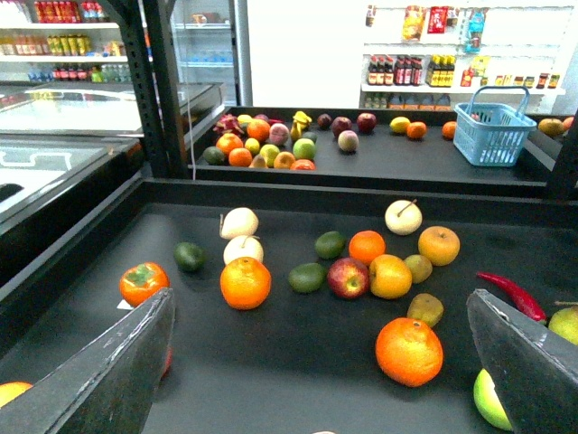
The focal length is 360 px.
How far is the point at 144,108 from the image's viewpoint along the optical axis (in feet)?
3.08

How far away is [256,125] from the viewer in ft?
4.87

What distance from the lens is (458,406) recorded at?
0.51 metres

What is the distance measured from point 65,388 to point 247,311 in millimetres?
638

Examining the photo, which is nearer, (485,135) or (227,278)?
(227,278)

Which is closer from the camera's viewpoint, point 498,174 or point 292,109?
point 498,174

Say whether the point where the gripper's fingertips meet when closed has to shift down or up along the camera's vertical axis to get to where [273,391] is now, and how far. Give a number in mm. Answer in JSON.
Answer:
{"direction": "down", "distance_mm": 235}

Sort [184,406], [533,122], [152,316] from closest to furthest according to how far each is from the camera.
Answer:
[152,316] → [184,406] → [533,122]

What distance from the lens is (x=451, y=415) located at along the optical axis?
0.50 m

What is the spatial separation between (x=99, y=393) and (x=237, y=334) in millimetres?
598

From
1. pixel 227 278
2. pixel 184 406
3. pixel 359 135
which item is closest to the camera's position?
pixel 184 406

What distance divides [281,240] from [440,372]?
0.47 meters

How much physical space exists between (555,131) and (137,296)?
1.75 metres

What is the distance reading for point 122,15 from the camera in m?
0.79

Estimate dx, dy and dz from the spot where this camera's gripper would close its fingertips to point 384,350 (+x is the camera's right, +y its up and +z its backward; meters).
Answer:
(0.135, -0.172, -0.440)

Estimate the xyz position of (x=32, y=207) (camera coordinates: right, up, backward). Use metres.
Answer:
(-0.553, 0.030, -0.770)

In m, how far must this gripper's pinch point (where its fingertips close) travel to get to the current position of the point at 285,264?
0.71

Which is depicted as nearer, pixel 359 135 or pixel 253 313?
pixel 253 313

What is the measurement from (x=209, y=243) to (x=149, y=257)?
141 millimetres

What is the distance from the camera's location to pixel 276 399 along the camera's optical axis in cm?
53.3

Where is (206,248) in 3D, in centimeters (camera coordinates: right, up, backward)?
(-20.1, -6.5, -87.2)

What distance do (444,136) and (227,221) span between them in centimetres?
112.8

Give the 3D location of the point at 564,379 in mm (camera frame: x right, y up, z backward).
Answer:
(53, -31, -69)

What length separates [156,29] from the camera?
87.6cm

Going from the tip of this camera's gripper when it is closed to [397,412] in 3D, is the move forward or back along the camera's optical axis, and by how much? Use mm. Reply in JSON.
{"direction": "forward", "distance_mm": 410}

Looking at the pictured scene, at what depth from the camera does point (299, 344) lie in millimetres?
617

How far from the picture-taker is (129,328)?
81 mm
